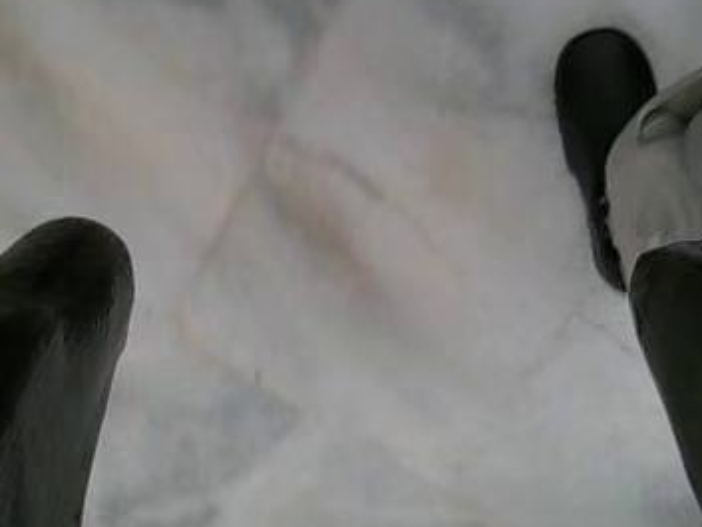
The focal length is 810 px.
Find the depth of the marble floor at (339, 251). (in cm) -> 64.8 cm.
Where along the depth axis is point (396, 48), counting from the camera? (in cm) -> 59.5 cm.
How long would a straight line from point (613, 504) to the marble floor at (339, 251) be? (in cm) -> 30.1 cm.
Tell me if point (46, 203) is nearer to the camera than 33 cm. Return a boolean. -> False
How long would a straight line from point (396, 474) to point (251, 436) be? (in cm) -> 13.0 cm.
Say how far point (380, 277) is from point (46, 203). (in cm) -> 29.6 cm.
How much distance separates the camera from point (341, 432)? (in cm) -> 69.1 cm.
